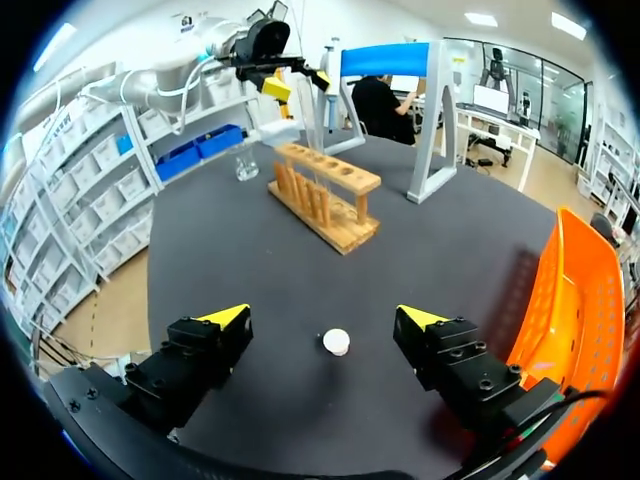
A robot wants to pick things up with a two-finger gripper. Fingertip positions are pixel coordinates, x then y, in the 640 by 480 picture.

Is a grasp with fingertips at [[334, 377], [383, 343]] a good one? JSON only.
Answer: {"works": false, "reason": "slips"}

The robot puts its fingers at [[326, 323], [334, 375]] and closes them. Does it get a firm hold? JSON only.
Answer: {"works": true}

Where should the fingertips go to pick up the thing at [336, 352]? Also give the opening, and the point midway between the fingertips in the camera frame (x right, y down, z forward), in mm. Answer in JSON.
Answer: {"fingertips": [[316, 353], [360, 340]], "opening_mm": 43, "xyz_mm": [13, 105, 175]}

